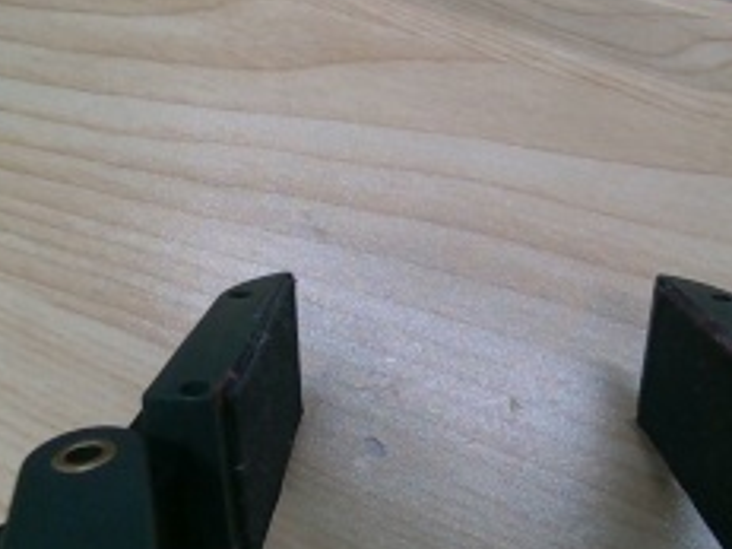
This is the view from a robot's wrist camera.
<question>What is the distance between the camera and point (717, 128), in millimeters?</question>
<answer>131 millimeters.</answer>
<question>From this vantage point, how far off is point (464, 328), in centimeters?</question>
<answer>11.1 centimeters.</answer>
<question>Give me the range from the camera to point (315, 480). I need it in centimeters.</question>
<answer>9.9 centimeters.</answer>
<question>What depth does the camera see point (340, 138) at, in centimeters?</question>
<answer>13.5 centimeters.</answer>
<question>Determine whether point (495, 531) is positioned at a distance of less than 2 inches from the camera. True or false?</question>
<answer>False.</answer>
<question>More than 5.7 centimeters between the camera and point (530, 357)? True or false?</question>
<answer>True.</answer>
